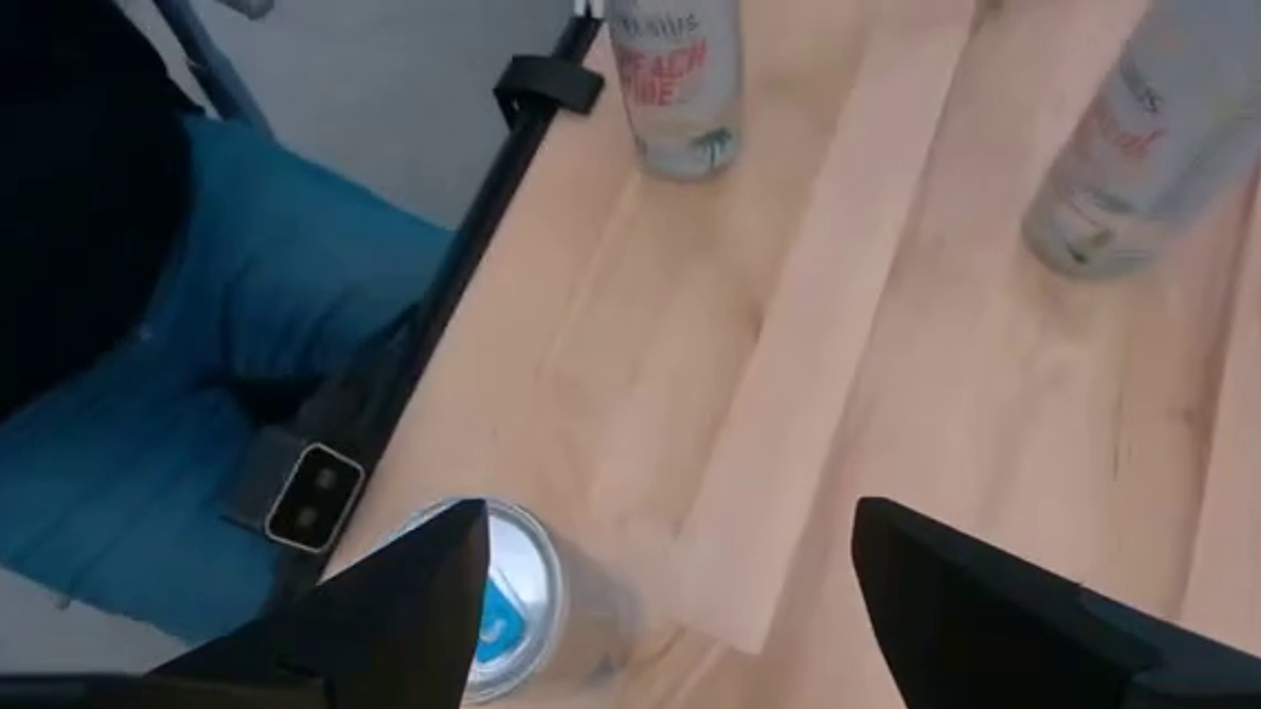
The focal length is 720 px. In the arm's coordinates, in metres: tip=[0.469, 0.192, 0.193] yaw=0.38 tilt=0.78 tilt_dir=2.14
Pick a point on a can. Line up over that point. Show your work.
Can: pixel (1209, 85)
Spot straight below the gripper: (729, 636)
Error right in the picture ~ 0.156 m
Error up in the picture ~ 0.148 m
Picture right, in the arm's axes = (cos(yaw), sin(yaw)) = (cos(0.38), sin(0.38)) = (0.929, 0.371)
Picture up, in the arm's axes = (-sin(yaw), cos(yaw)) = (-0.371, 0.929)
Move = error right * picture right + error up * picture up = 0.156 * (0.929, 0.371) + 0.148 * (-0.371, 0.929) = (0.090, 0.195) m
New position = tip + move = (0.469, 0.192) + (0.090, 0.195) = (0.559, 0.387) m
Length of the move = sqrt(0.090**2 + 0.195**2) = 0.215 m
Lined up before the move (within 0.02 m)? 0.215 >= 0.02, so no
